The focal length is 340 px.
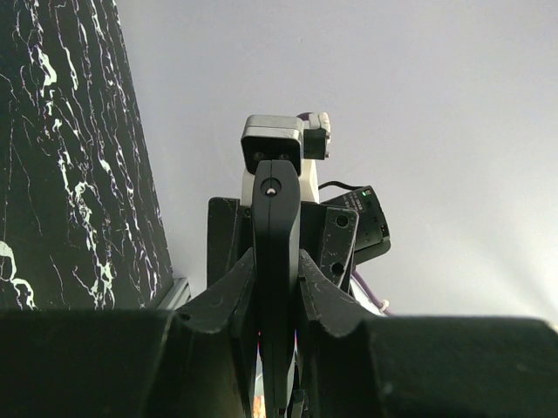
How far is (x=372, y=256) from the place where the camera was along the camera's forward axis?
340 millimetres

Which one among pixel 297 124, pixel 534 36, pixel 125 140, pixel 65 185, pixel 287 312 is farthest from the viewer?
pixel 534 36

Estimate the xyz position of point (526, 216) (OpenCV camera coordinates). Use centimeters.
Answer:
(56.2, 1.0, 76.8)

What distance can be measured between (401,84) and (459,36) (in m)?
0.144

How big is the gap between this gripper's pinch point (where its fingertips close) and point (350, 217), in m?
0.096

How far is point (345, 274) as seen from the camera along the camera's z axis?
0.751 feet

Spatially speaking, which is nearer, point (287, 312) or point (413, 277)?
point (287, 312)

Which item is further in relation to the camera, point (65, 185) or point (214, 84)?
point (214, 84)

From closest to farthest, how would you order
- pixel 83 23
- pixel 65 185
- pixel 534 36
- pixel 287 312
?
pixel 287 312, pixel 65 185, pixel 83 23, pixel 534 36

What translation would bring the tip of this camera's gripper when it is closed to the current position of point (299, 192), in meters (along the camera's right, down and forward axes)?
(0.007, -0.025, -0.052)

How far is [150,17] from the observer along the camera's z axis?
672mm

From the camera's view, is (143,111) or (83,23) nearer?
(83,23)

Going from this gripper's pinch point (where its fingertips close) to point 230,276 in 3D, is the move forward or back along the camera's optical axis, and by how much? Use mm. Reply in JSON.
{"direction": "back", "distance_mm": 41}

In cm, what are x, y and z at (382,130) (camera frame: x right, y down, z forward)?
(21.8, -17.6, 72.5)

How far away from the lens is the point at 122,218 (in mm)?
514

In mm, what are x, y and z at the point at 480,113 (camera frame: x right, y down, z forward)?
(427, -210, 717)

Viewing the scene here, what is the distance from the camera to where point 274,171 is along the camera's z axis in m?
0.101

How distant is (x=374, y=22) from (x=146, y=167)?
535mm

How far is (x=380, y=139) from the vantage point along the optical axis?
2.394ft

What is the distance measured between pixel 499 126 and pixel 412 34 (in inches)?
10.69

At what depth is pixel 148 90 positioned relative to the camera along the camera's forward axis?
2.291ft

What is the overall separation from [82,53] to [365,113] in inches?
20.48

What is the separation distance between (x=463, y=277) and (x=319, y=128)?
72.5 cm

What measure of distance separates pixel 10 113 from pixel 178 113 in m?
0.412

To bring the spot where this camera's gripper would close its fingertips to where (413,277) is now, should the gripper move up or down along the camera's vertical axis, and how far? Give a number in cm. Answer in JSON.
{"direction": "down", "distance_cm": 13.4}

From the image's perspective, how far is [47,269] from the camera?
13.26 inches

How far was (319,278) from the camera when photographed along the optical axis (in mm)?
107
